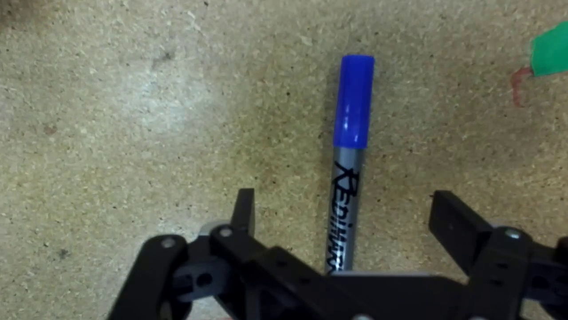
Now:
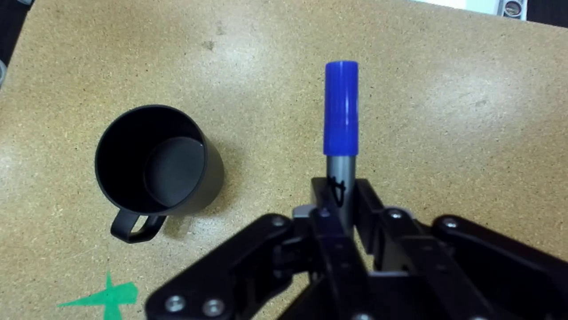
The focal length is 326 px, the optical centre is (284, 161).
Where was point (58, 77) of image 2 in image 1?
out of view
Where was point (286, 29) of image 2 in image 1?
out of view
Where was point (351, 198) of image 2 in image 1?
on the gripper
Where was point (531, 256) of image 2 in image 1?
on the gripper
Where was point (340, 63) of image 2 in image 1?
moved
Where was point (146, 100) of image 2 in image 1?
out of view
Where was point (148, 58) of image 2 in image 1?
out of view
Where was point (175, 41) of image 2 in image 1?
out of view
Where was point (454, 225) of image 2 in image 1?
on the gripper
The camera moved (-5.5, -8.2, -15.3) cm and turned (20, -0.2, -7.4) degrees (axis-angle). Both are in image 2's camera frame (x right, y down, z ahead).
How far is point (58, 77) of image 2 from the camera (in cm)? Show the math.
In image 1: out of view, so can't triangulate
Depth by eye ≈ 36.2 cm
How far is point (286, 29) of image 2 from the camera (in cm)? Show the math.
In image 1: out of view, so can't triangulate
Depth by eye ≈ 37.2 cm
